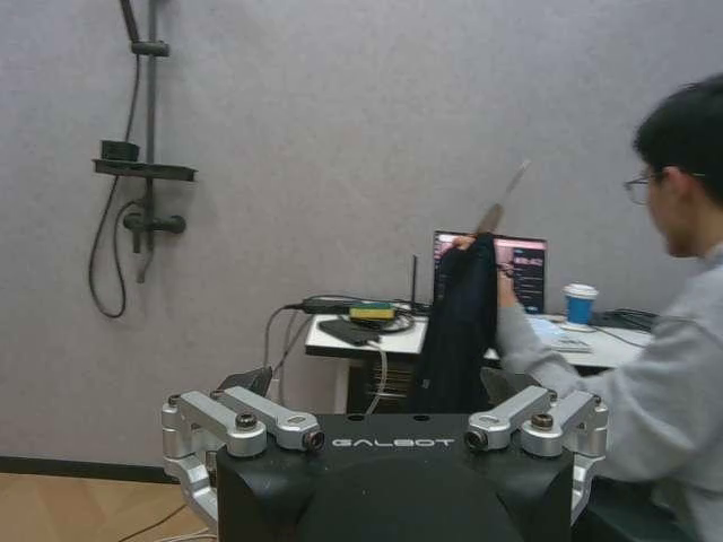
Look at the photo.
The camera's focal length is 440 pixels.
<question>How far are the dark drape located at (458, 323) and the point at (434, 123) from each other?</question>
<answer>3.4 ft</answer>
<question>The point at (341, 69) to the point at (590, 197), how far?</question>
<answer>3.0 ft</answer>
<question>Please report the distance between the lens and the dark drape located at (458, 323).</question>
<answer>1.9 ft</answer>
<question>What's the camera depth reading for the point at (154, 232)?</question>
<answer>4.9 ft</answer>
